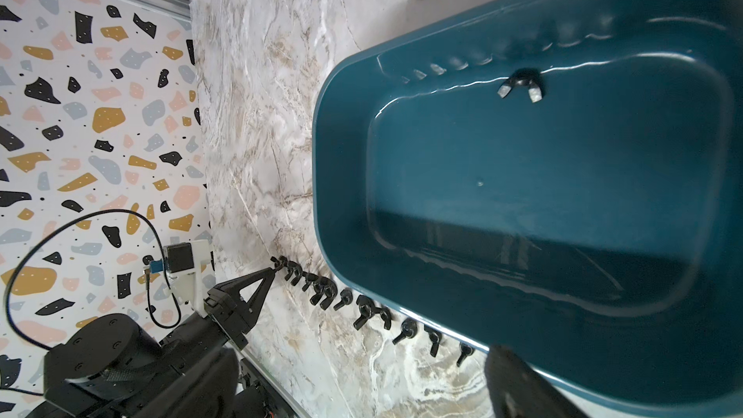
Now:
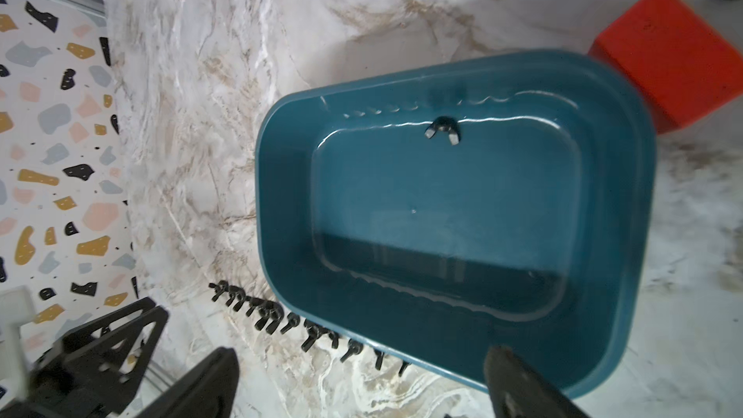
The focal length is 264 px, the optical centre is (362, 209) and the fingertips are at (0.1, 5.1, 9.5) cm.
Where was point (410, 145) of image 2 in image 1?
[479, 107]
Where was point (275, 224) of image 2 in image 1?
[330, 200]
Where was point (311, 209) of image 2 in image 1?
[366, 184]
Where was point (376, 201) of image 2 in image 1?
[436, 174]
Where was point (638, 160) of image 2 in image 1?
out of view
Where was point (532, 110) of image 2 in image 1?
[651, 43]
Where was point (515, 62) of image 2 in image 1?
out of view
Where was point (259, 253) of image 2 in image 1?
[315, 230]
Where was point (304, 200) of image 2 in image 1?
[359, 176]
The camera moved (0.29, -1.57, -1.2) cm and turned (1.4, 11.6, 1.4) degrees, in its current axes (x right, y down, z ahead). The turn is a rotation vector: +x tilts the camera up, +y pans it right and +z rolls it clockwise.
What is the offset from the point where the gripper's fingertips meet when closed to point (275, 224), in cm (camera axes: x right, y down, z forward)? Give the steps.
Match in image 1: (330, 200)
Lens distortion: small, but non-square pixels can throw off triangulation
Depth: about 24.3 cm
Right of the camera = (x - centre x) * depth / focal length = (275 - 362) * 24.3 / 264 = -8.0 cm
Down from the camera = (y - centre y) * depth / focal length = (224 - 209) * 24.3 / 264 = 1.4 cm
Offset = (right, down, depth) - fingertips = (-8.0, 1.4, 24.3) - (0.1, 5.1, 9.5) = (-8.1, -3.7, 14.8) cm
Between the fingers? no
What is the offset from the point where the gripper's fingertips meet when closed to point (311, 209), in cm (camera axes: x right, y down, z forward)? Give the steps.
Match in image 1: (366, 184)
Lens distortion: small, but non-square pixels can throw off triangulation
Depth: about 27.3 cm
Right of the camera = (x - centre x) * depth / focal length = (311 - 362) * 27.3 / 264 = -5.3 cm
Down from the camera = (y - centre y) * depth / focal length = (209 - 209) * 27.3 / 264 = 0.0 cm
Offset = (right, down, depth) - fingertips = (-5.3, 0.0, 27.3) - (0.1, 5.1, 9.5) = (-5.4, -5.1, 17.8) cm
Between the fingers? no
